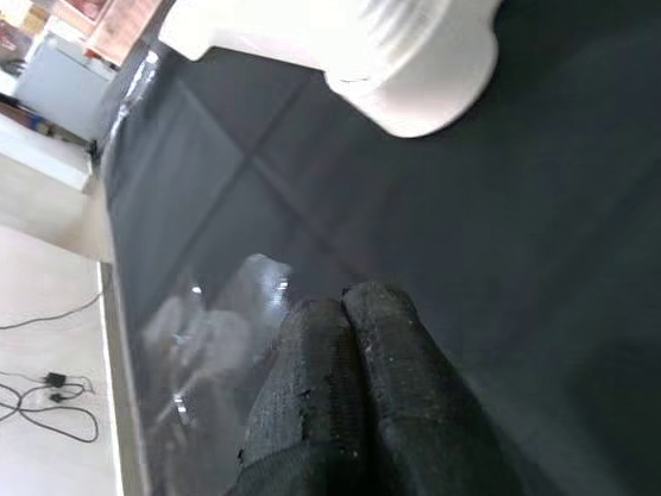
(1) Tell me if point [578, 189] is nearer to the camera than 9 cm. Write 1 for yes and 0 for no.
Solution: 0
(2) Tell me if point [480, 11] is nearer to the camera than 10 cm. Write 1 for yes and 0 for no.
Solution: 0
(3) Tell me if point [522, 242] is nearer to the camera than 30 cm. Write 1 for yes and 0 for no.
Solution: 1
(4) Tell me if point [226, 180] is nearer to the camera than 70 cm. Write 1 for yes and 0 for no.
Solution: 1
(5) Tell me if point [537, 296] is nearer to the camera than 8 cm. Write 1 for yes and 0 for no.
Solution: 0
